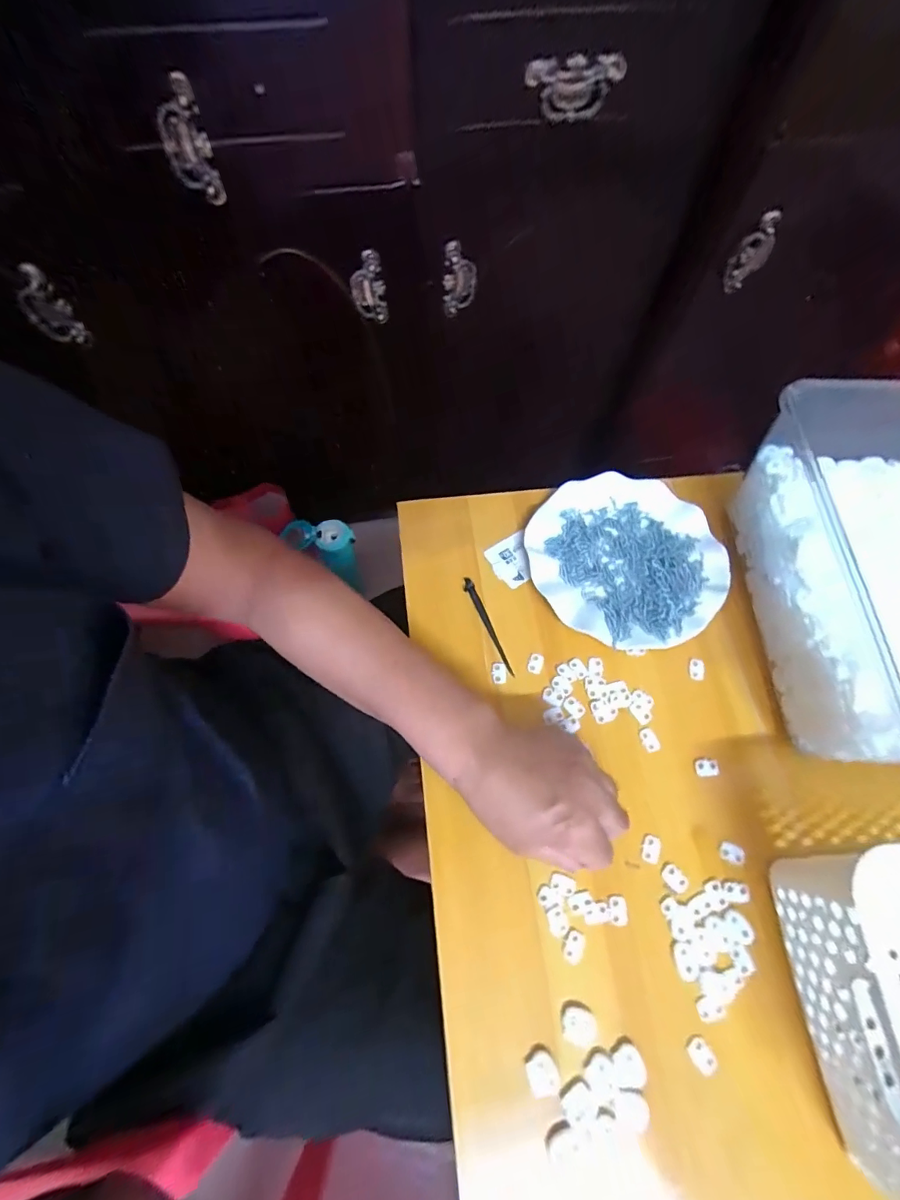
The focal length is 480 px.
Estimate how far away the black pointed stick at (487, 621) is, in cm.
44.8
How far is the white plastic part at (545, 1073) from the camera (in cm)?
31.7
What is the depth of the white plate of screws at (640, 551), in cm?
46.8
